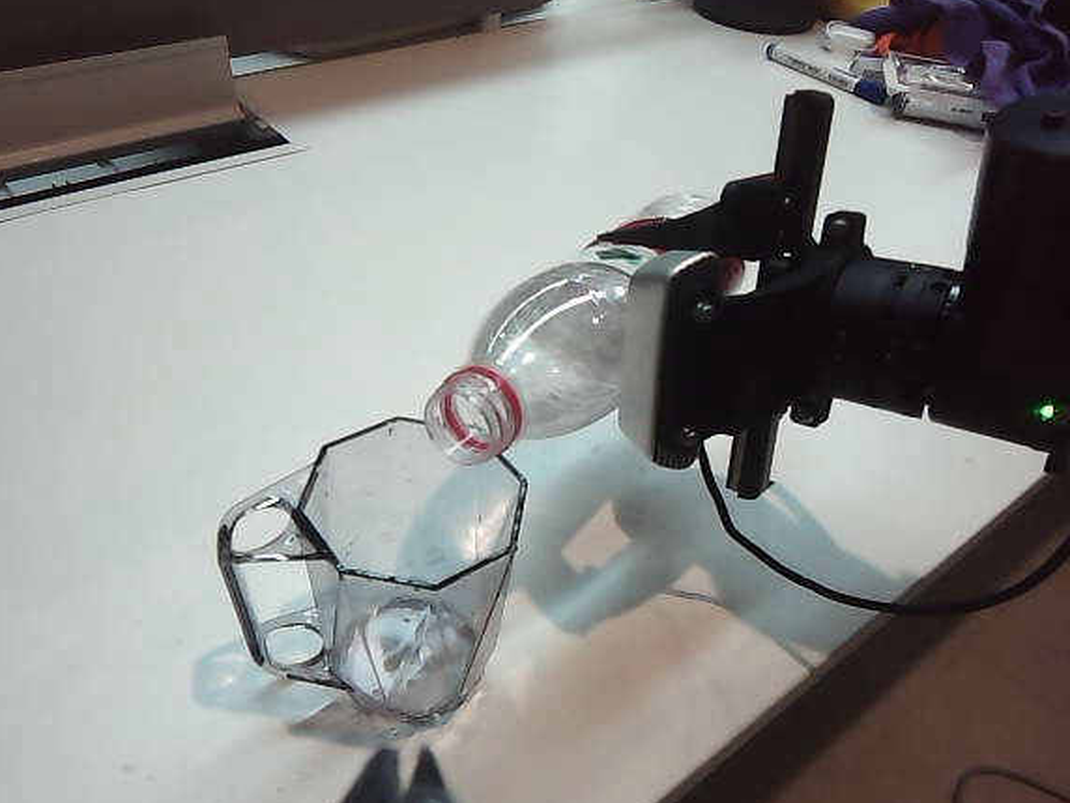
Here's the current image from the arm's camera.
1. Teleop here, how wide is the mug at [403, 534] so I can set the jaws?
1) 6.7 inches 2) 11.5 inches 3) 2.3 inches 4) 3.9 inches
4
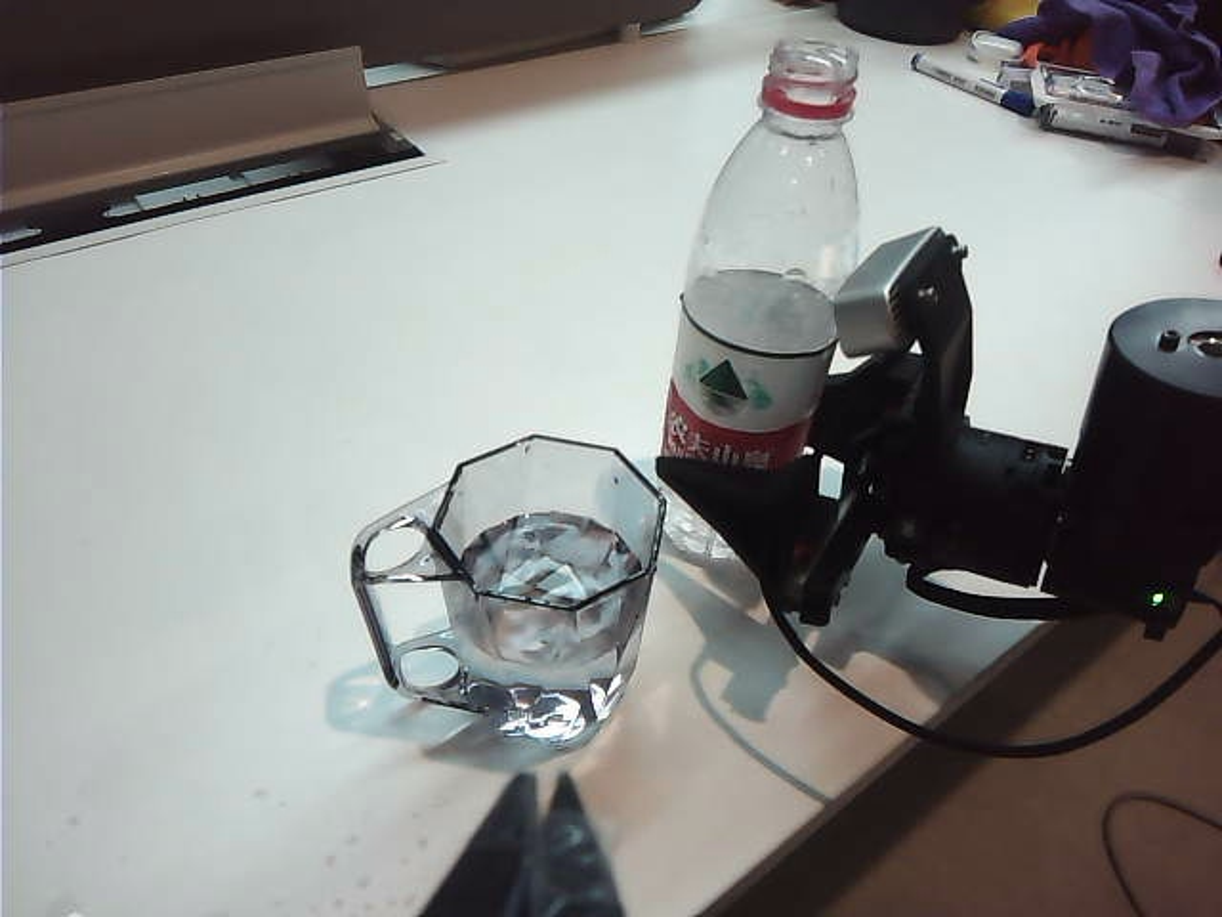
2. Teleop here, how wide is the smoky faceted mug at [478, 597] so I can set the jaws?
1) 2.7 inches 2) 1.9 inches 3) 3.9 inches
3
